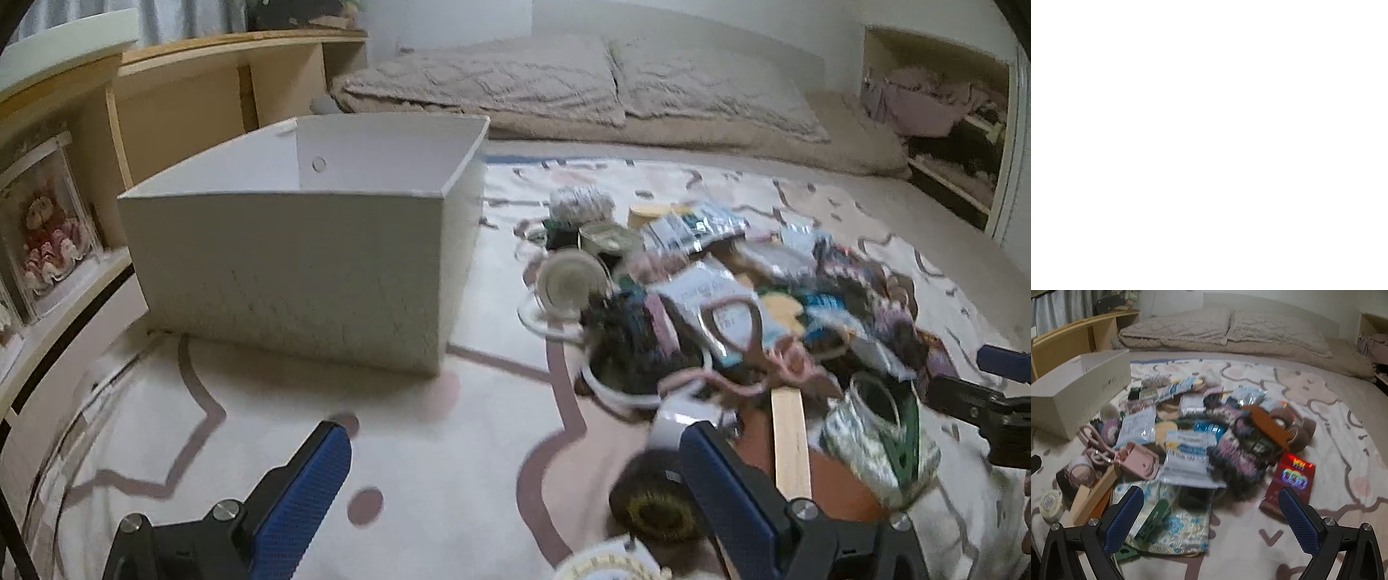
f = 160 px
Of the spot at pixel [1187, 453] and the brocade pouch at pixel [1169, 518], the one with the larger depth is the spot at pixel [1187, 453].
Between the spot at pixel [1088, 379] and the spot at pixel [1321, 490], the one closer to the camera is the spot at pixel [1321, 490].
Looking at the spot at pixel [1146, 436] and the spot at pixel [1140, 464], the camera sits closer to the spot at pixel [1140, 464].
Of the spot at pixel [1263, 364] and the spot at pixel [1095, 473], nearest the camera position is the spot at pixel [1095, 473].
A straight line from the brocade pouch at pixel [1169, 518] to the spot at pixel [1263, 364] would be 73.0 cm long.
